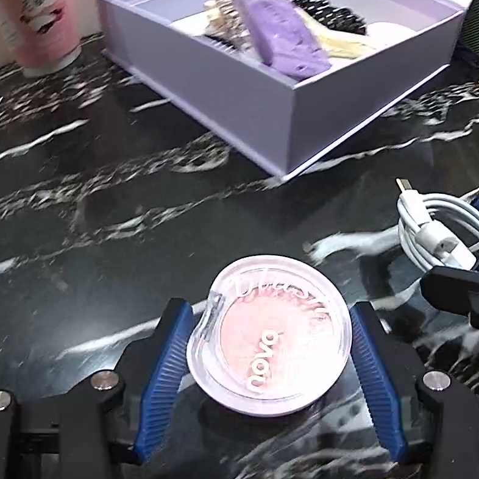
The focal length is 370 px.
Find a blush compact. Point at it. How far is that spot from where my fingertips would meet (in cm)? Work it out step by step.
Where the fingertips would meet: pixel (265, 308), depth ≈ 13.1 cm
Blush compact: pixel (269, 342), depth ≈ 11.3 cm
Forward = object depth − fingertip depth = 11.3 − 13.1 = -1.8 cm
Right of the fingertips ≈ 0.1 cm
Down from the fingertips ≈ 0.7 cm
Total distance = √(forward² + right² + down²) = √((-1.8)² + 0.1² + 0.7²) = 1.9 cm
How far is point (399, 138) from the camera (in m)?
0.229
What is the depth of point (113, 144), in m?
0.216
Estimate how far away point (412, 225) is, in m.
0.143
